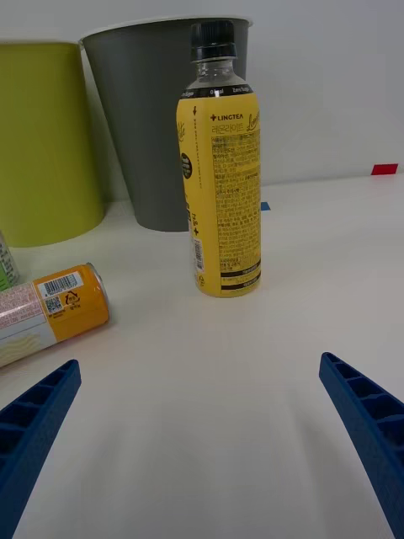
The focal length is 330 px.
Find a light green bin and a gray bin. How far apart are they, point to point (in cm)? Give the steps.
Light green bin: pixel (42, 143), depth ≈ 38.6 cm
Gray bin: pixel (151, 125), depth ≈ 36.6 cm
Offset in the image plane ≈ 13.2 cm
Depth offset = 38.6 − 36.6 = 2.0 cm
Straight-line distance = √(offset in the image plane² + depth offset²) = √(13.2² + 2.0²) = 13.4 cm
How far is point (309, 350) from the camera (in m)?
0.234
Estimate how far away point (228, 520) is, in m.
0.148
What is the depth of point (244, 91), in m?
0.224
